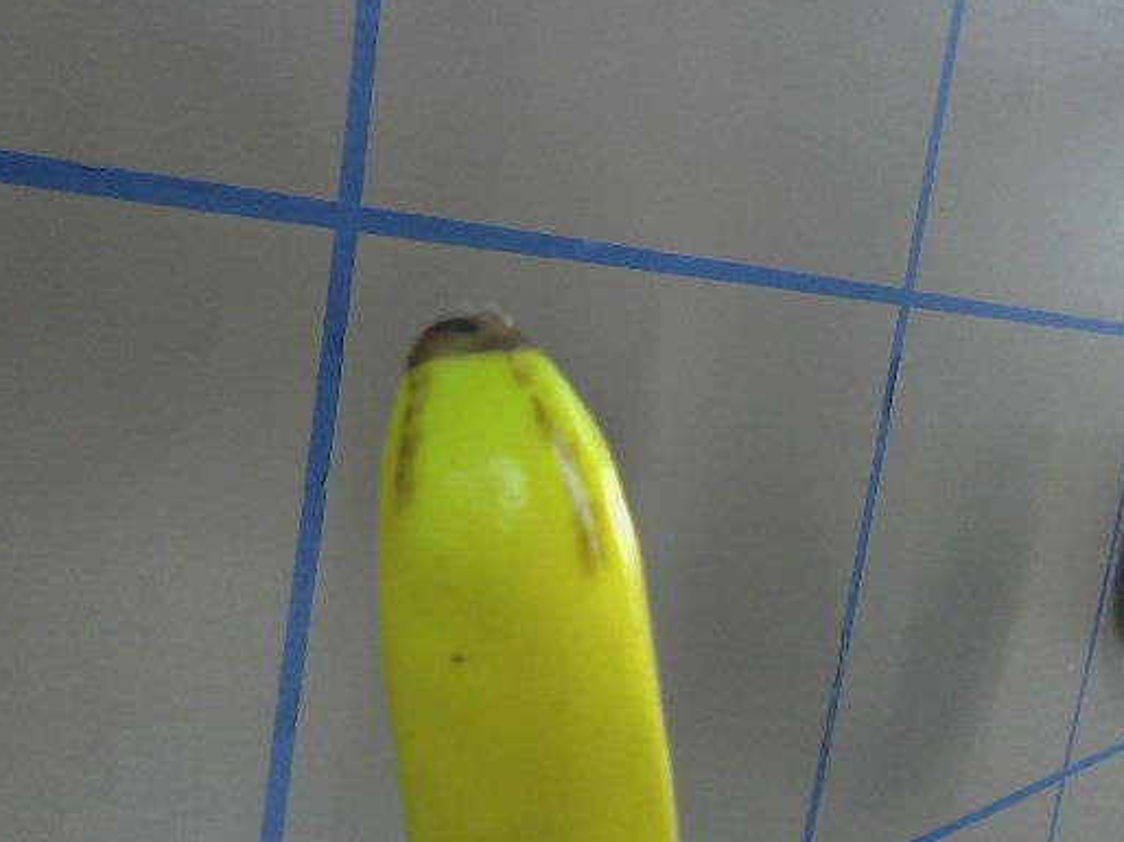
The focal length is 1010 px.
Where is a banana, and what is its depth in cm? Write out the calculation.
Location: (534, 762)
Edge pixels: (383, 624), (643, 590)
Size in pixels = sqrt((643 - 383)^2 + (624 - 590)^2) = 262 px
Physical size: about 3.7 cm
Depth = focal length * physical size / size in pixels = 1010 * 3.7 / 262 = 14.3 cm
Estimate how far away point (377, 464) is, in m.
0.41
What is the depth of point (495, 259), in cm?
42.6
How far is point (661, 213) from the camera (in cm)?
48.1
